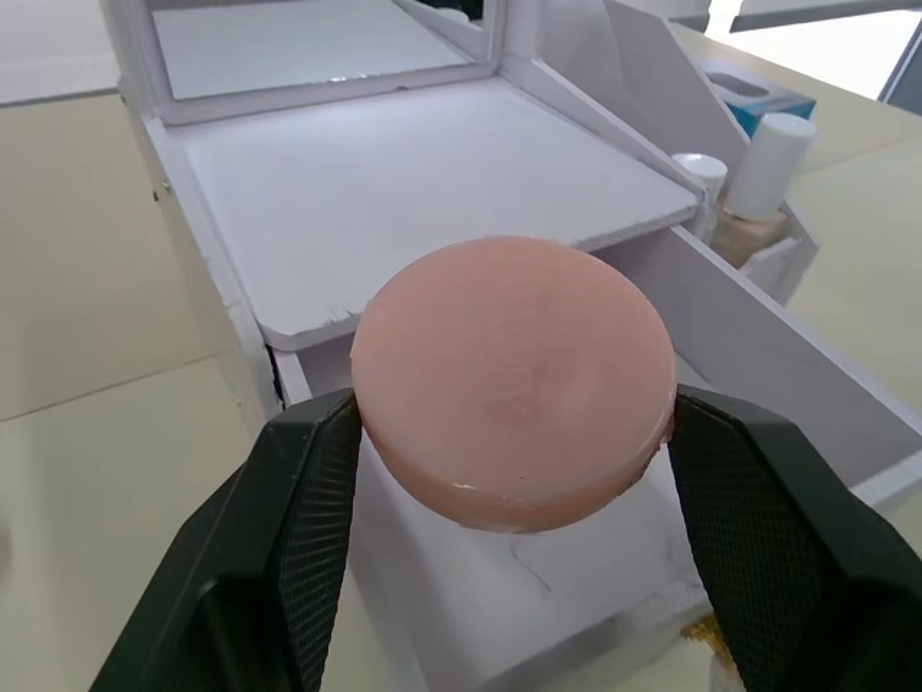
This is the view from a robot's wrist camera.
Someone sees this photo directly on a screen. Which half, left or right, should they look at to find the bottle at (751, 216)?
Right.
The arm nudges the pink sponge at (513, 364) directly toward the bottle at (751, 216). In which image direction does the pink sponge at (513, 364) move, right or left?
Right.
